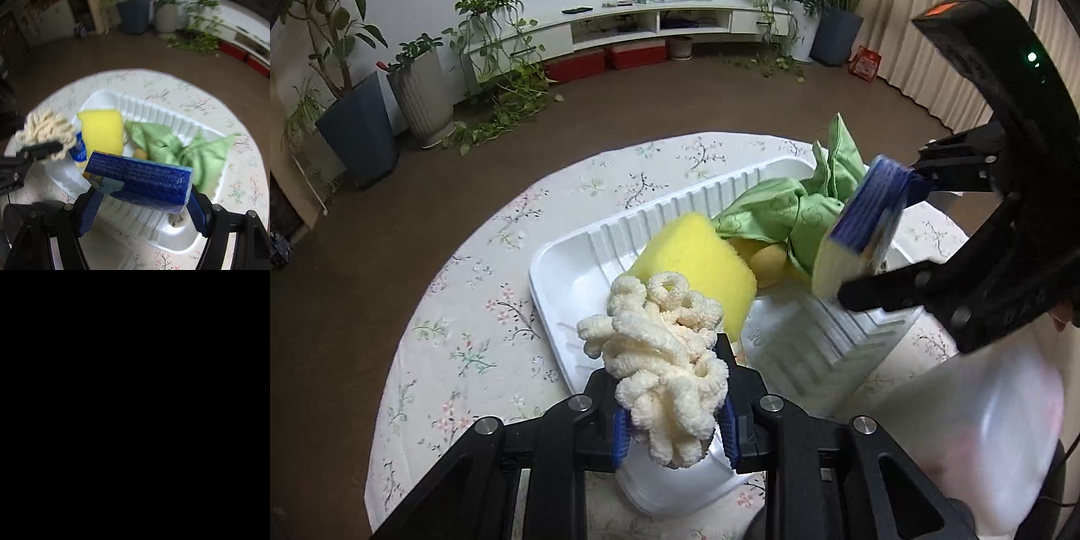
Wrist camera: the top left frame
Q1. Say the depth of the surface at 184,238. Report lengths in mm.
A1. The distance between the lens and the surface at 184,238 is 137 millimeters.

Q2. Along the camera's viewing axis, how much farther is the surface at 75,51 than the blue packet near 141,178? Report lengths in mm.
A2. Taking the blue packet near 141,178 as the reference, the surface at 75,51 is farther away by 1394 millimeters.

Q3. Find the distance between the surface at 186,56 and the camera. Report lengths in mm.
A3. The camera is separated from the surface at 186,56 by 1077 millimeters.

